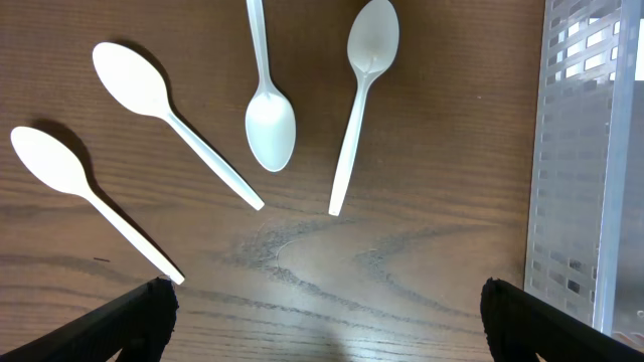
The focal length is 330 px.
Query: How much left-right adjustment before the fingers are lined up with the spoon at pixel 131,78? Give it in meters.
Result: left: 0.146 metres
Query: what's the forward distance to the spoon at pixel 131,78 from the fingertips along the approach axis
Give it in meters.
Result: 0.183 metres
Query: Relative to the claw's center line in the wrist camera, how far up or down is the spoon at pixel 131,78? Give it in meters.
Result: up: 0.034 metres
